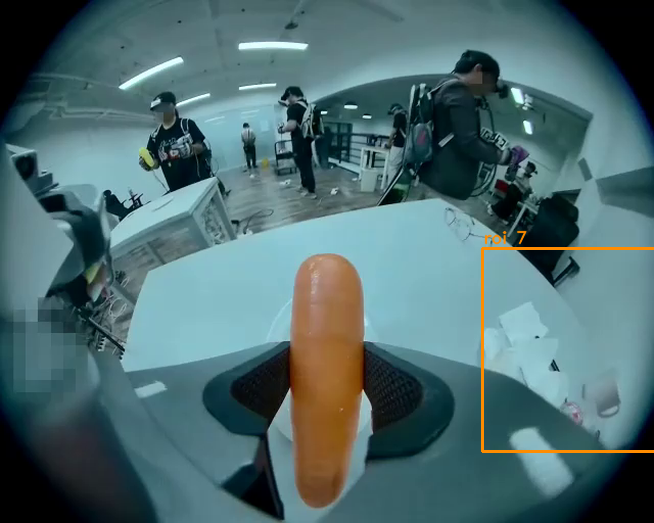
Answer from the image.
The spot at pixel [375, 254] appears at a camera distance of 28.5 centimetres.
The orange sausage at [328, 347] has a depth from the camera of 8.3 centimetres.
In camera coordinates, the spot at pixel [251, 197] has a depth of 239.2 centimetres.
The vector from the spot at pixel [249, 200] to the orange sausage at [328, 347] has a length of 280.5 centimetres.
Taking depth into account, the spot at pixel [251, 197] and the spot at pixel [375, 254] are 276.6 centimetres apart.
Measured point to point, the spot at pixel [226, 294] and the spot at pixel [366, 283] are 22.5 centimetres apart.
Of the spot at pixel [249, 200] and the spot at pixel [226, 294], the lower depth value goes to the spot at pixel [226, 294].
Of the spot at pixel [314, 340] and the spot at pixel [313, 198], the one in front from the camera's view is the spot at pixel [314, 340].
